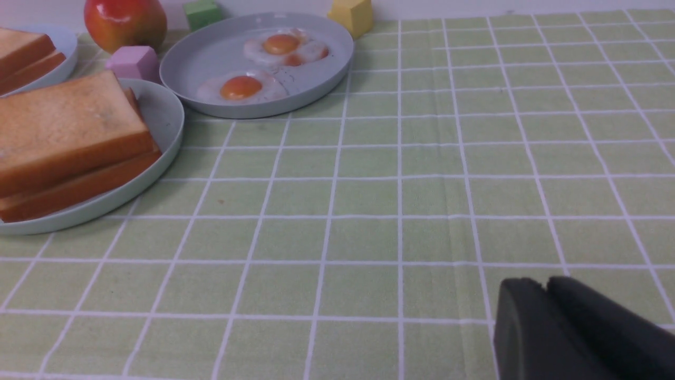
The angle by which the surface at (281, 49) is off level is 7 degrees.
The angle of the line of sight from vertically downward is 47 degrees.
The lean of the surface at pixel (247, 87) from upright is 83 degrees.
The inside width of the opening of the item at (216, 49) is 7 in.
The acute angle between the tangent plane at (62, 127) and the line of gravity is 85 degrees.
